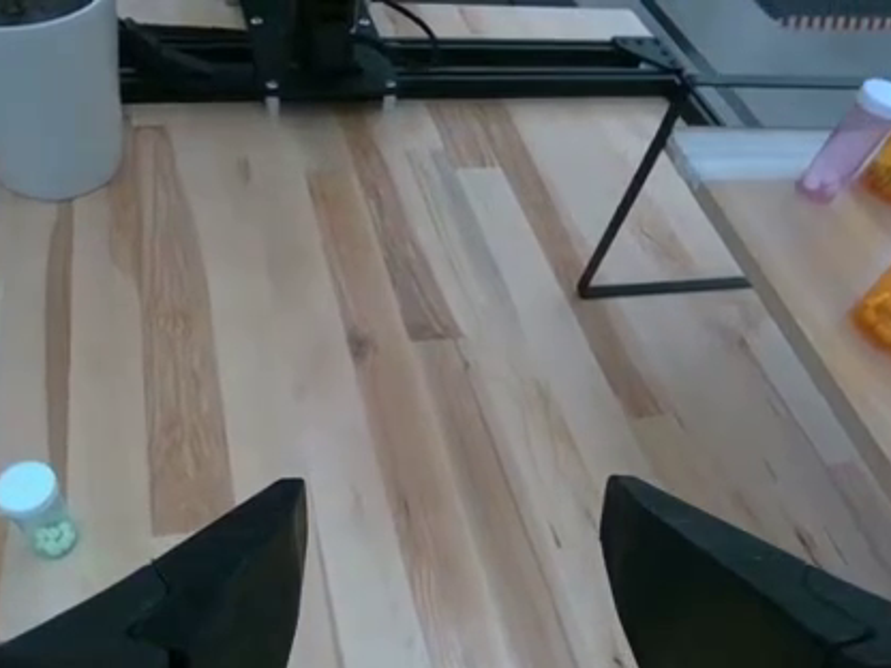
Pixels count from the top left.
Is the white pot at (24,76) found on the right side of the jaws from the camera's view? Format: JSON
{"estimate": false}
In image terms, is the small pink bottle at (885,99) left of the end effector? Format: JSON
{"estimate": false}
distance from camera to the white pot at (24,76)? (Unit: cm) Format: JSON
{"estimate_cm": 42.1}
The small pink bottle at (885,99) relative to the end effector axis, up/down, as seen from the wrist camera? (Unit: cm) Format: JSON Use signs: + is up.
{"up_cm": 7.1}
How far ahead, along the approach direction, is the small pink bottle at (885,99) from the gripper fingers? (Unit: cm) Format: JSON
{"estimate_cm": 28.6}
